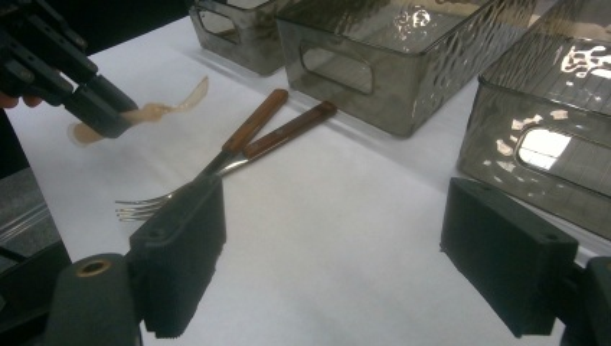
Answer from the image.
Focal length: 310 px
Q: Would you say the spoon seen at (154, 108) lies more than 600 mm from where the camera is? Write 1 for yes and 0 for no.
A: 0
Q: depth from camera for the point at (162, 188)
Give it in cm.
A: 26 cm.
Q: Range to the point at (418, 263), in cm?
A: 19 cm.
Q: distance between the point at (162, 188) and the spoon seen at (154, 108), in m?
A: 0.07 m.
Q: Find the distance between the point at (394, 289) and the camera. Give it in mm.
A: 182 mm.
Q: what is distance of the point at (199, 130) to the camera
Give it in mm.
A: 311 mm.
